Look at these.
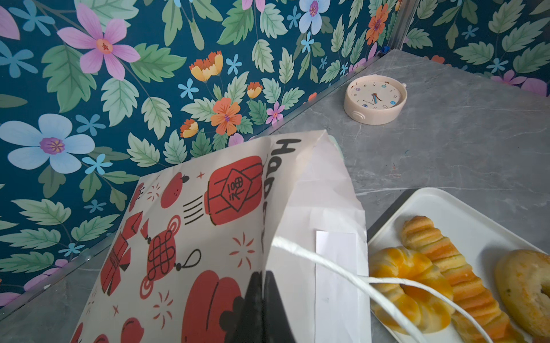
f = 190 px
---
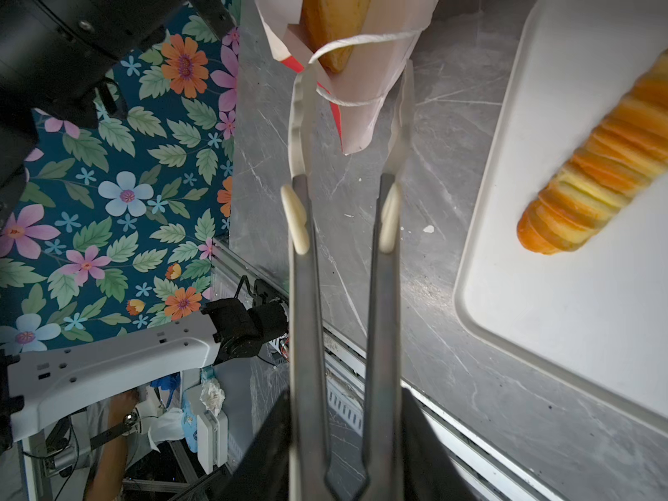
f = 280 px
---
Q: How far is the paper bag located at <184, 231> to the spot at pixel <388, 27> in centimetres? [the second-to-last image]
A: 74.6
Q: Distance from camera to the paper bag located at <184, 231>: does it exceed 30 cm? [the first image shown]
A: No.
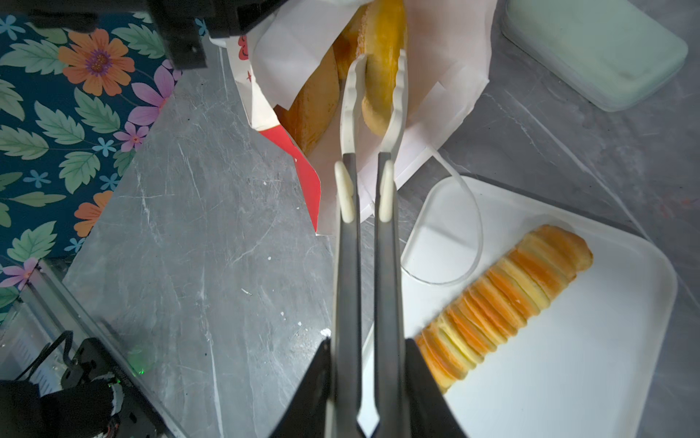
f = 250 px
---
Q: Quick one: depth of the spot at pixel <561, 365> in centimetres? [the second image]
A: 25.3
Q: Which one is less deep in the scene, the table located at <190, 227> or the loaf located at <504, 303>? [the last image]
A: loaf
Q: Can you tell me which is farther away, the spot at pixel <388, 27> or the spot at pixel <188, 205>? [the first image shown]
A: spot at pixel <388, 27>
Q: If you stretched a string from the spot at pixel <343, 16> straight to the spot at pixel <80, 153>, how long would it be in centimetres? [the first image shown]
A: 58.1
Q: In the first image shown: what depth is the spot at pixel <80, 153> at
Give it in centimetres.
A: 29.1
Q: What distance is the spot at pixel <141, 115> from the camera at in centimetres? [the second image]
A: 56.1
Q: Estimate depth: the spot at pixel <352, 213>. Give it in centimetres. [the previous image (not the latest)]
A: 40.7
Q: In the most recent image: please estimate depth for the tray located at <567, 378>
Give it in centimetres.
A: 22.1
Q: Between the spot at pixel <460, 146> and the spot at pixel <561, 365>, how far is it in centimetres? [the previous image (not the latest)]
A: 22.0
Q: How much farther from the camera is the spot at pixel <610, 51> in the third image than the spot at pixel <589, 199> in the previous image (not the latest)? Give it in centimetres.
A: 3.7
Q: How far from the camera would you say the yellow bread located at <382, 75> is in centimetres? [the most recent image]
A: 17.4
